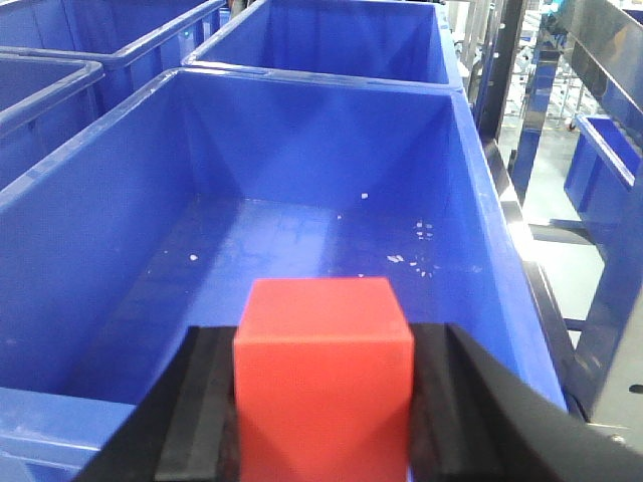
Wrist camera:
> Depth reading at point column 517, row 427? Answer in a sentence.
The camera sees point column 517, row 427 at a depth of 7.0 centimeters.
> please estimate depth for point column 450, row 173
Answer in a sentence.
From the viewpoint of this photo, point column 450, row 173 is 49.5 centimeters away.
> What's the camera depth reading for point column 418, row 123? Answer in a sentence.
In camera coordinates, point column 418, row 123 has a depth of 57.8 centimeters.
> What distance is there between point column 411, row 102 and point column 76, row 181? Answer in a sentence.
distance from point column 411, row 102 to point column 76, row 181 is roughly 35.7 centimeters
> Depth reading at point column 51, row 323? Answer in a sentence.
From the viewpoint of this photo, point column 51, row 323 is 39.0 centimeters away.
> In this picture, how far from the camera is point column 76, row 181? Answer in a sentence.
Seen from the camera, point column 76, row 181 lies at a depth of 40.5 centimeters.
